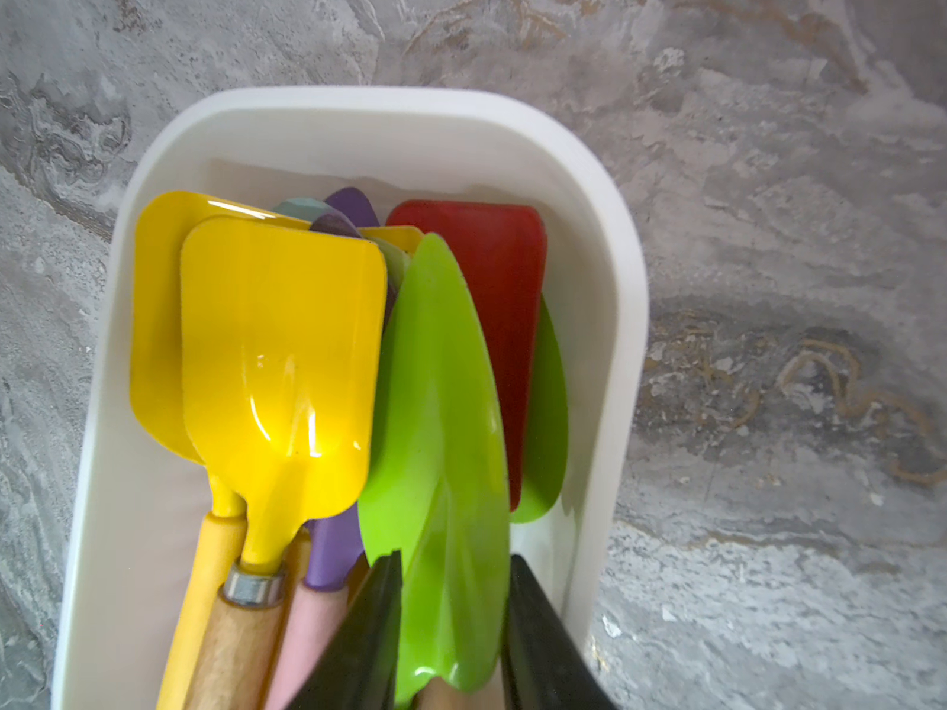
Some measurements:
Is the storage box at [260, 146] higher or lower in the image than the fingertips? higher
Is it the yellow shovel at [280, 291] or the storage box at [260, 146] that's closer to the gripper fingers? the yellow shovel
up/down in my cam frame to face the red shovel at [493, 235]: up
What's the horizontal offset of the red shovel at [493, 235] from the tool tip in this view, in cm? right 1.1 centimeters
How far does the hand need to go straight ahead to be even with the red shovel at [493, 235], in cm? ~5.9 centimeters
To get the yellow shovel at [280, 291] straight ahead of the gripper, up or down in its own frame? up
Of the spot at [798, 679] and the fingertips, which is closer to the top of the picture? the fingertips
